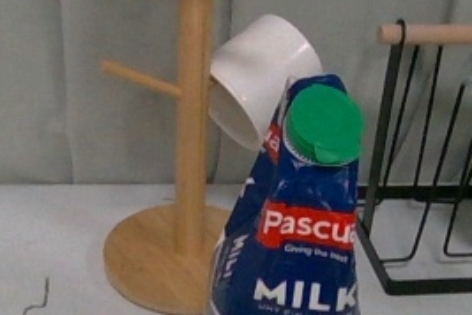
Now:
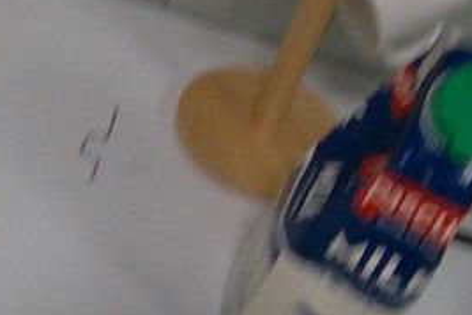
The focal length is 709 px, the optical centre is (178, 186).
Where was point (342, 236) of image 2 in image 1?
[261, 285]
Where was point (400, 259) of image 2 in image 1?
[319, 287]
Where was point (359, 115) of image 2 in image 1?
[250, 181]
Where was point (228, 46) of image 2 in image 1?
[138, 197]
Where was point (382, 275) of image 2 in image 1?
[310, 307]
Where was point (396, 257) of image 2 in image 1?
[316, 286]
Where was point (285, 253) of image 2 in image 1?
out of view
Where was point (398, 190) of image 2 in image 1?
[289, 218]
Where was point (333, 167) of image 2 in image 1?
[240, 235]
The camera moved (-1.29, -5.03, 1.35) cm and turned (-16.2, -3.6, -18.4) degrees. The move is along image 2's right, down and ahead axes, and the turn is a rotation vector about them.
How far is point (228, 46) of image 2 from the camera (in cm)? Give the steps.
Match in image 1: (138, 197)
Lens distortion: small
Corrected for the turn = (138, 197) rotated by (16.2, 3.6, 18.4) degrees = (213, -11)
Parallax in y = -11 - 46 = -57 px
Pixels from centre = -11 - 186 = -197 px
Depth = (focal length · move down - pixels from centre · move ahead) / parallax = (709 · (-5.03) - (-197) · 1.35) / (-57) = (-3566.27 - (-265.95)) / (-57) = -3300.32 / (-57) = 57.9 cm
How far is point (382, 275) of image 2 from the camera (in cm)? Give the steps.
Match in image 1: (310, 307)
Lens distortion: small
Corrected for the turn = (310, 307) rotated by (16.2, 3.6, 18.4) degrees = (341, 151)
Parallax in y = 151 - 275 = -124 px
Pixels from centre = 151 - 186 = -35 px
Depth = (focal length · move down - pixels from centre · move ahead) / parallax = (709 · (-5.03) - (-35) · 1.35) / (-124) = (-3566.27 - (-47.25)) / (-124) = -3519.02 / (-124) = 28.4 cm
